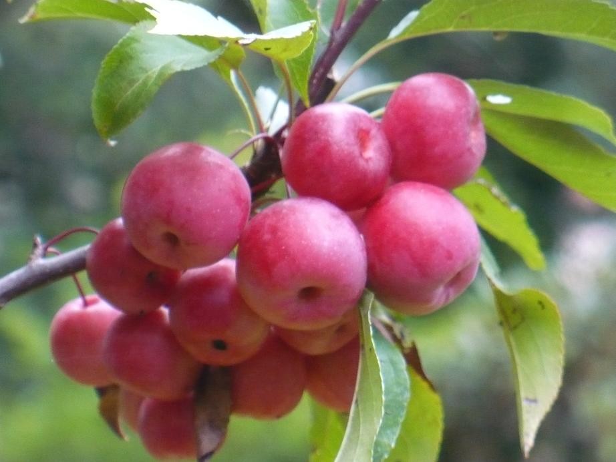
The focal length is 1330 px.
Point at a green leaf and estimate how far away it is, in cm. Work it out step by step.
Position in the image: (530, 350)
Opposite edges: (486, 248), (528, 454)
Size in the image = √((528 − 486)² + (454 − 248)²) = 210 px
True size ≈ 5.3 cm
Distance from the camera = focal length × true size / size in the image = 1330 × 5.3 / 210 = 33.6 cm
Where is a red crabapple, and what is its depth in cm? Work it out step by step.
Position in the image: (300, 264)
Opposite edges: (290, 199), (311, 329)
Size in the image = √((311 − 290)² + (329 − 199)²) = 132 px
True size ≈ 2.9 cm
Distance from the camera = focal length × true size / size in the image = 1330 × 2.9 / 132 = 29.2 cm
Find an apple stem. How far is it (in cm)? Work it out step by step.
Position in the image: (72, 276)
Opposite edges: (47, 242), (87, 306)
Size in the image = √((87 − 47)² + (306 − 242)²) = 75 px
True size ≈ 2.0 cm
Distance from the camera = focal length × true size / size in the image = 1330 × 2.0 / 75 = 35.5 cm
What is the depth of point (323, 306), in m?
0.29
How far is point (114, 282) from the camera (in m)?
0.31
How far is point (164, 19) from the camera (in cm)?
27.2
